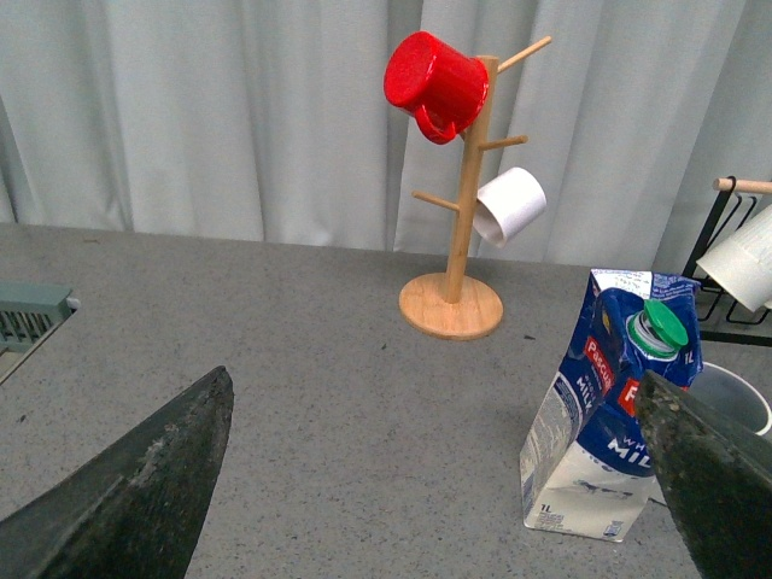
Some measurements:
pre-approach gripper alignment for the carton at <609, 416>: right 12.1 cm and down 13.4 cm
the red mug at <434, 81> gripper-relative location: right 3.1 cm, up 2.3 cm and forward 35.7 cm
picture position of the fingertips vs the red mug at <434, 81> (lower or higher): lower
